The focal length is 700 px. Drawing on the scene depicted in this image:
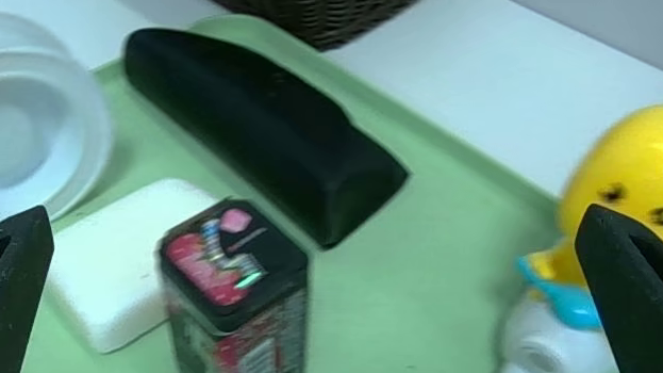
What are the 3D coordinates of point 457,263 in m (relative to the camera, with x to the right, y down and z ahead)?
(0.059, 0.038, 0.342)

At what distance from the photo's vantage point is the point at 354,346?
0.993ft

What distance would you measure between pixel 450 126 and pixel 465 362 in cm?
16.9

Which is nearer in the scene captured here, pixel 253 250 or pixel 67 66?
pixel 253 250

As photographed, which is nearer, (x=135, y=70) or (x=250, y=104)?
(x=250, y=104)

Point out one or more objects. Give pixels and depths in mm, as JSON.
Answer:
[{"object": "canister", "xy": [233, 307], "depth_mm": 221}]

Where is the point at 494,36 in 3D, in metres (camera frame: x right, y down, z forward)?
(0.109, -0.100, 0.504)

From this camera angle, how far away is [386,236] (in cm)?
35.4

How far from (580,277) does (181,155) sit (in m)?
0.224

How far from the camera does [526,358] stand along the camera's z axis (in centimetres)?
27.3

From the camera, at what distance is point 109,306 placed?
0.279 metres

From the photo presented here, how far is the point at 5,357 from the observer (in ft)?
0.324

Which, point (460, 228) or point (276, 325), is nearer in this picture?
point (276, 325)

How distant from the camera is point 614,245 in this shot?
0.400 feet

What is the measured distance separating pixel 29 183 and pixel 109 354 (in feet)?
0.323

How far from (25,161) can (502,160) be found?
0.256 meters

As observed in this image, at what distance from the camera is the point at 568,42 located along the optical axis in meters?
0.500

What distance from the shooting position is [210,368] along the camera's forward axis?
0.246 meters
